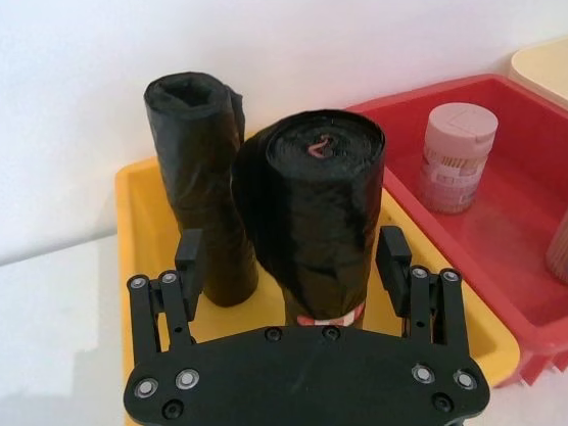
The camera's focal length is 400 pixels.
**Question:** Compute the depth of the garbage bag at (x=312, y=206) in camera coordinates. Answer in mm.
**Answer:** 145mm

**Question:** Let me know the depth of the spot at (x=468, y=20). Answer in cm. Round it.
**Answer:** 37cm

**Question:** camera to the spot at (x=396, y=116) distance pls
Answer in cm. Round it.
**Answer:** 37cm

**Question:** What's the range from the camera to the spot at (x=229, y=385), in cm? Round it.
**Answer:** 10cm

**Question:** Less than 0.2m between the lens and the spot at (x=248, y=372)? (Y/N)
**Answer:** Y

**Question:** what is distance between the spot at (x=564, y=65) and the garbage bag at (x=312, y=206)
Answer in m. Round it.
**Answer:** 0.45m

